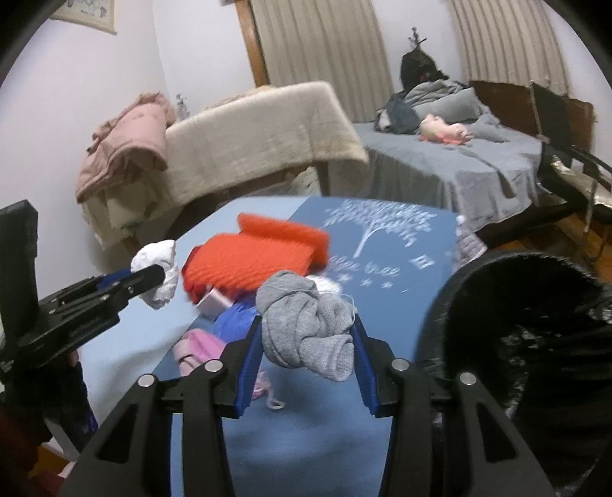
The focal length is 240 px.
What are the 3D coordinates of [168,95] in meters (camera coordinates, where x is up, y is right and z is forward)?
(1.825, -1.514, 1.783)

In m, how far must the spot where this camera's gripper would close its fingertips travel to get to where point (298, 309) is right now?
0.02

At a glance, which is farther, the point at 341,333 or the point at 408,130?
the point at 408,130

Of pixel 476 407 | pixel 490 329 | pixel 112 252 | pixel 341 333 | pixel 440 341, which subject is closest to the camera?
pixel 476 407

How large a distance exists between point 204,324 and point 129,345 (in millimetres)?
145

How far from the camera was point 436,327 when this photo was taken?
0.632 ft

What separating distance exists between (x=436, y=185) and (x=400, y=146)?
1.447 ft

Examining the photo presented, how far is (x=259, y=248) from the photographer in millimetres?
281

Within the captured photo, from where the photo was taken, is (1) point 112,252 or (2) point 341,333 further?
(1) point 112,252

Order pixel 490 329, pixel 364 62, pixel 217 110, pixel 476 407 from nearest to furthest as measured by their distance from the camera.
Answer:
pixel 476 407
pixel 490 329
pixel 217 110
pixel 364 62

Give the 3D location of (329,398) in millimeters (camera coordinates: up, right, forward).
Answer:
(-122, 21, 183)

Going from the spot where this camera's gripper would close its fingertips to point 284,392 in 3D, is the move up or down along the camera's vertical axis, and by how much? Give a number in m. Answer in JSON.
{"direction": "down", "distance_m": 0.087}

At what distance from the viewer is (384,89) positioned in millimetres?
2199

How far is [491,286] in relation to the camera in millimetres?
243

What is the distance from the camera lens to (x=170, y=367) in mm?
235

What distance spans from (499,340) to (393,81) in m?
3.16

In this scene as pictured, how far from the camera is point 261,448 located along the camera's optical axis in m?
0.15

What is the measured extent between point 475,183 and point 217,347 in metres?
0.98

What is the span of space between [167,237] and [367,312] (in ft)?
5.75

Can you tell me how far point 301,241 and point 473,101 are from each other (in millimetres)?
1681

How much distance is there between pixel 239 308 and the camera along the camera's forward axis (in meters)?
0.25

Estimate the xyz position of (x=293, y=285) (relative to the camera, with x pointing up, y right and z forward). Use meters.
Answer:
(-0.013, -0.006, 0.123)

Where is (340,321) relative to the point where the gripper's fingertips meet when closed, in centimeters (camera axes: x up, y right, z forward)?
(0.9, 1.5, -2.4)

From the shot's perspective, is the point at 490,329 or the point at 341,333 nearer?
the point at 341,333

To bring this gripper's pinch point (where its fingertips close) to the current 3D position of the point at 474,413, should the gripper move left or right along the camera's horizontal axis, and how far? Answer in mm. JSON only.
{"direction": "right", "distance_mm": 50}

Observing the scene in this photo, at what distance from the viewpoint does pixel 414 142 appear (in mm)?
1052

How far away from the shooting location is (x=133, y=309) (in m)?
0.34
